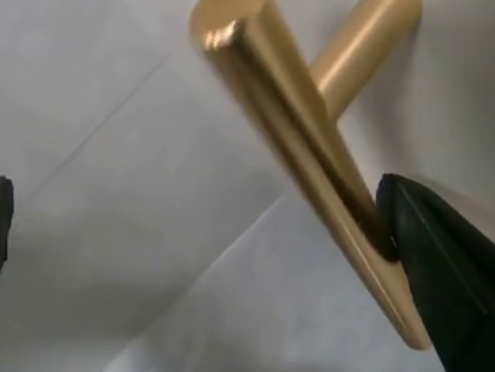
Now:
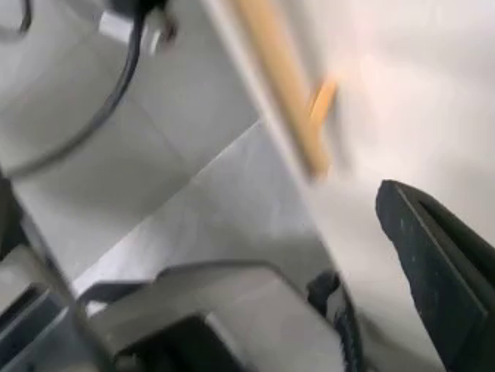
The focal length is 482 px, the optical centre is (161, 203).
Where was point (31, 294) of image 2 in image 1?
out of view
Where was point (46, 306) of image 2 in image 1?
out of view
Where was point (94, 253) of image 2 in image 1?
out of view
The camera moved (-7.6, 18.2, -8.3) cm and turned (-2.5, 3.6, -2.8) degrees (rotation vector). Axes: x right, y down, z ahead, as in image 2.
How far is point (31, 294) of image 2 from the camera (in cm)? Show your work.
Match in image 1: out of view, so can't triangulate
Estimated depth: about 42.3 cm
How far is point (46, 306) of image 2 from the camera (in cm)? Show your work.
Match in image 1: out of view, so can't triangulate
Estimated depth: about 42.1 cm
